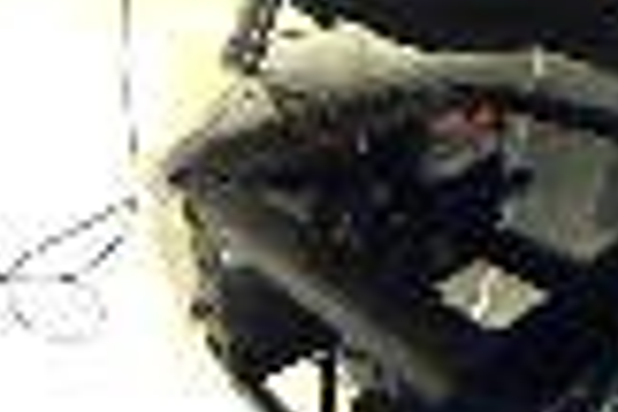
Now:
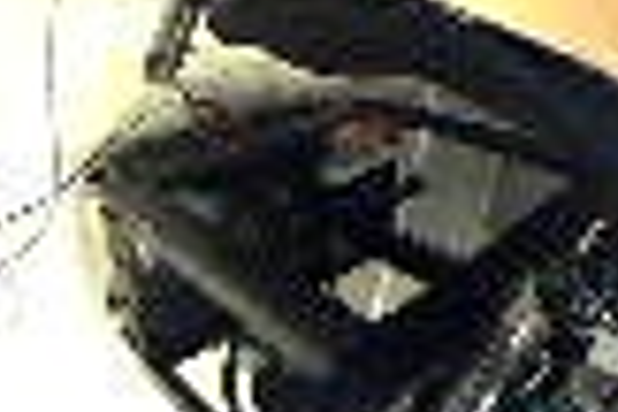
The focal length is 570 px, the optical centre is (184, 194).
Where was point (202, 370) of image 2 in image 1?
[296, 384]
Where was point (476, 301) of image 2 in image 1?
[605, 306]
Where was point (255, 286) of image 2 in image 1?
[354, 291]
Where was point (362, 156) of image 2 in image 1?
[463, 148]
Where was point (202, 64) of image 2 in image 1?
[286, 54]
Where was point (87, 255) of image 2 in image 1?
[169, 261]
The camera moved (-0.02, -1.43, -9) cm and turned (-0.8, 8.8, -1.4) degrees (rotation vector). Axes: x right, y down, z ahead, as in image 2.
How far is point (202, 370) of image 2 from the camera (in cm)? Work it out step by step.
In image 1: (296, 384)
Lens distortion: too large to triangulate
Depth by eye ≈ 177.2 cm
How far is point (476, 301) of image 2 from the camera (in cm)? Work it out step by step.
In image 1: (605, 306)
Lens distortion: too large to triangulate
Depth by eye ≈ 68.1 cm
